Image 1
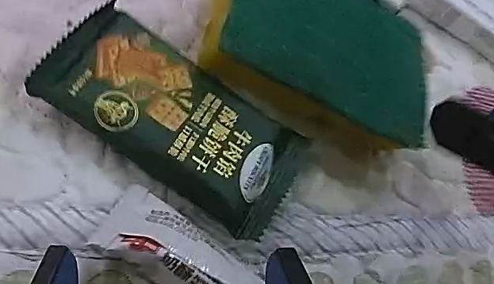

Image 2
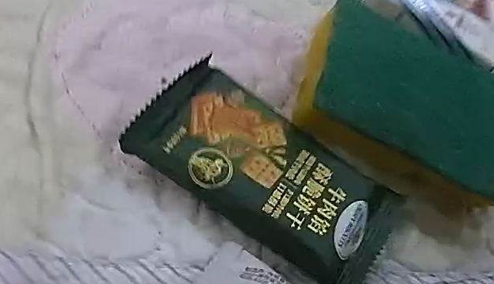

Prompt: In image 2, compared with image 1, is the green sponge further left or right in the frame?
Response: Right

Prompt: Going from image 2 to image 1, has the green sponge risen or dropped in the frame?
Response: Risen

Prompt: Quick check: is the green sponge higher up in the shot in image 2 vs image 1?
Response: No

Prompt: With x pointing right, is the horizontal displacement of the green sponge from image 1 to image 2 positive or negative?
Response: Positive

